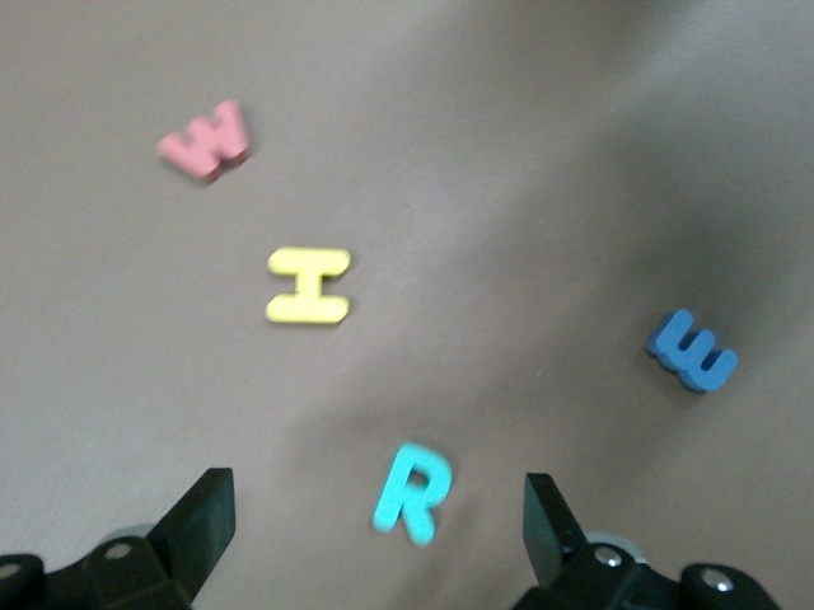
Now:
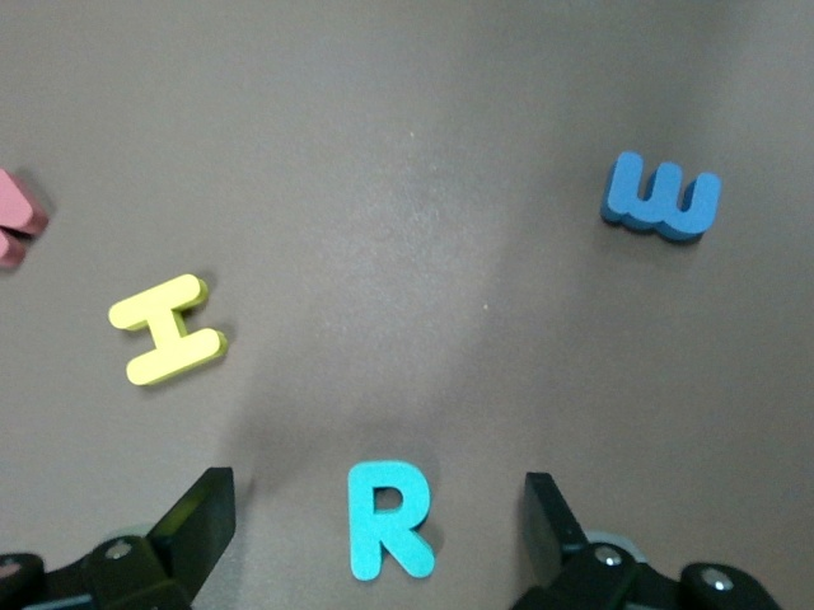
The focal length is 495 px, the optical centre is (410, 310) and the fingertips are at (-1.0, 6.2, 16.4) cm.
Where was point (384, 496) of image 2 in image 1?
[414, 474]
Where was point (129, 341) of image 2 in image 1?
[274, 279]
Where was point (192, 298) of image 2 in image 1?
[339, 271]
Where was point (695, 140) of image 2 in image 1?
[733, 322]
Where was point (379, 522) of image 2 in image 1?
[406, 492]
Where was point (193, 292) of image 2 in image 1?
[342, 268]
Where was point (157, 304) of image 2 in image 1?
[312, 264]
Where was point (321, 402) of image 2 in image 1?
[395, 387]
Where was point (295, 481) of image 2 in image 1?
[356, 439]
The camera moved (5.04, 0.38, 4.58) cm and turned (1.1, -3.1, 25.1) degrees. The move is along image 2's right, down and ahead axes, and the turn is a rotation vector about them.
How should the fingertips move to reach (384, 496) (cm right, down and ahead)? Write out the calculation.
Match in image 1: (414, 474)
Lens distortion: small
With the camera's turn undone = (414, 474) rotated by (-1.1, 3.1, -25.1) degrees = (512, 462)
Shift in x = 512 − 384 = 128 px
Pixels from centre = 512 − 410 = 102 px
Depth = (focal length × move right − pixels from centre × move ahead) ÷ shift = (495 × 5.04 − 102 × 4.58) ÷ 128 = (2494.8 − 467.16) ÷ 128 = 2027.64 ÷ 128 = 15.8 cm
Right of the camera = (x − centre x) × depth ÷ focal length = (384 − 410) × 15.8 ÷ 495 = -0.8 cm
Down from the camera = (y − centre y) × depth ÷ focal length = (496 − 310) × 15.8 ÷ 495 = 5.9 cm
From the fingertips = (right, down, depth) − fingertips = (-0.8, 5.9, 15.8) − (-1.0, 6.2, 16.4) = (0.2, -0.3, -0.6) cm
If I closed now, would that point be between the fingertips? yes
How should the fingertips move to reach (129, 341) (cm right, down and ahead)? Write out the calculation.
Match in image 1: (274, 279)
Lens distortion: small
With the camera's turn undone = (274, 279) rotated by (-1.1, 3.1, -25.1) degrees = (303, 343)
Shift in x = 303 − 129 = 174 px
Pixels from centre = 303 − 410 = -107 px
Depth = (focal length × move right − pixels from centre × move ahead) ÷ shift = (495 × 5.04 − (-107) × 4.58) ÷ 174 = (2494.8 − (-490.06)) ÷ 174 = 2984.86 ÷ 174 = 17.2 cm
Right of the camera = (x − centre x) × depth ÷ focal length = (129 − 410) × 17.2 ÷ 495 = -9.8 cm
Down from the camera = (y − centre y) × depth ÷ focal length = (341 − 310) × 17.2 ÷ 495 = 1.1 cm
From the fingertips = (right, down, depth) − fingertips = (-9.8, 1.1, 17.2) − (-1.0, 6.2, 16.4) = (-8.8, -5.1, 0.8) cm
If I closed now, would that point be between the fingertips? no
